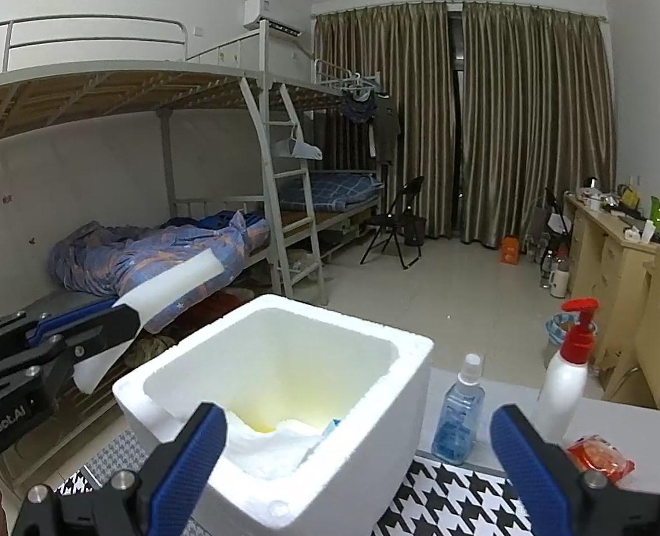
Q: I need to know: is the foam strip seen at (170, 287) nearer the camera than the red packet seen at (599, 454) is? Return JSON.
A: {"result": true}
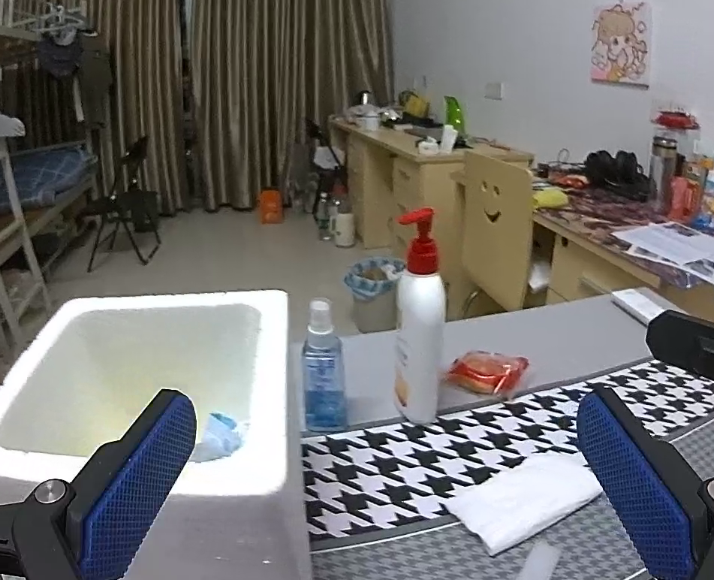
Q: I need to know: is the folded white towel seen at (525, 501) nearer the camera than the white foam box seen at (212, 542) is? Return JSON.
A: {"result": false}
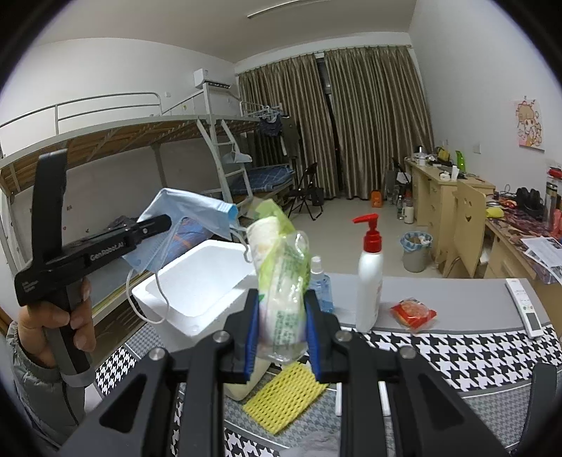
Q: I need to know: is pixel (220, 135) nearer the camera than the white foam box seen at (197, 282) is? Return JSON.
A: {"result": false}
